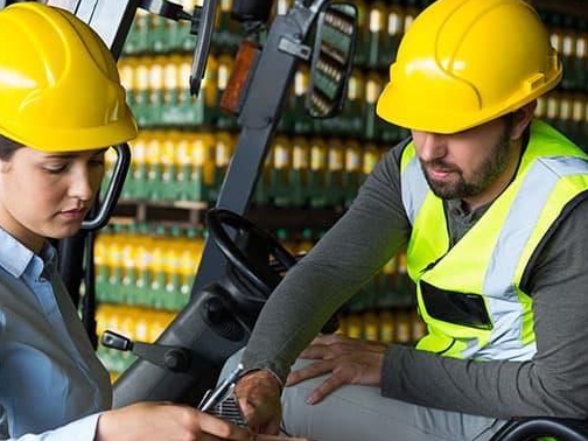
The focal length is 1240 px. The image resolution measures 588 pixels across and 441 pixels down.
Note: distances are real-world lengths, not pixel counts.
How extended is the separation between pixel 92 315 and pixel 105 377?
130cm

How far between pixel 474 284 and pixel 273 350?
1.52 feet

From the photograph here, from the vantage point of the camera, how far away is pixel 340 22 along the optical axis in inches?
141

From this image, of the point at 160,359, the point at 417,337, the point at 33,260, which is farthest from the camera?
the point at 417,337

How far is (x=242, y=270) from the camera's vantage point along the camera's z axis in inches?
124

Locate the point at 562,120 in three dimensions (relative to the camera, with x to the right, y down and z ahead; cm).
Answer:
(171, -63, 800)

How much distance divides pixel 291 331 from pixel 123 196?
406cm

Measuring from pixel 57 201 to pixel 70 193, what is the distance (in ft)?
0.08

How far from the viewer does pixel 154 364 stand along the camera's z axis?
3159mm

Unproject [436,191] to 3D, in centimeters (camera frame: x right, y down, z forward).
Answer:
(30, -6, 260)

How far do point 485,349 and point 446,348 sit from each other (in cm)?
12

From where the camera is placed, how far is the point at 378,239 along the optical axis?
9.72ft

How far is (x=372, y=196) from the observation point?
2977 mm

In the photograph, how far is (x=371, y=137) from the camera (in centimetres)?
701

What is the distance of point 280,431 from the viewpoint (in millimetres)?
2800

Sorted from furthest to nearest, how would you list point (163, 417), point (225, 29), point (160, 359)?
point (225, 29) → point (160, 359) → point (163, 417)

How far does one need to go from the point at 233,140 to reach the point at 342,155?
0.74m

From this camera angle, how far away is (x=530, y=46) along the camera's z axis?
254 centimetres

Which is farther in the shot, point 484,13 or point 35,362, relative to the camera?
point 484,13

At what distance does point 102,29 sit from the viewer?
265 cm

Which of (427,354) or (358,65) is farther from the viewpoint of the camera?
(358,65)

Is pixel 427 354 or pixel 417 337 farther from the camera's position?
pixel 417 337

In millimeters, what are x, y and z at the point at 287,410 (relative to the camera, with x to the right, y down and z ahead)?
(-14, 429, 2802)
